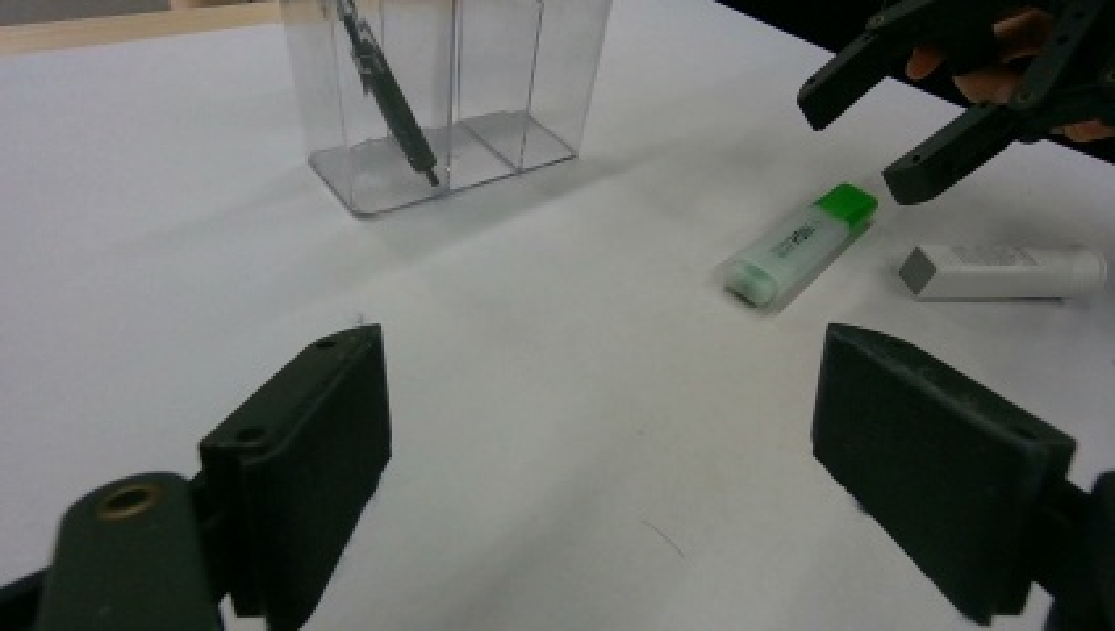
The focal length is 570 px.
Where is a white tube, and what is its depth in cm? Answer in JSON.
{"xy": [950, 272], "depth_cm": 24.7}
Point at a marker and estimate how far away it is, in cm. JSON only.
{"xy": [777, 264], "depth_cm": 23.9}
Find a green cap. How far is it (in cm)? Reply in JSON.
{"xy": [850, 203], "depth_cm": 28.5}
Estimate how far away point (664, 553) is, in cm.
15.8
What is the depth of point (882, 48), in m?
0.248
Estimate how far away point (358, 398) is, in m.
0.083
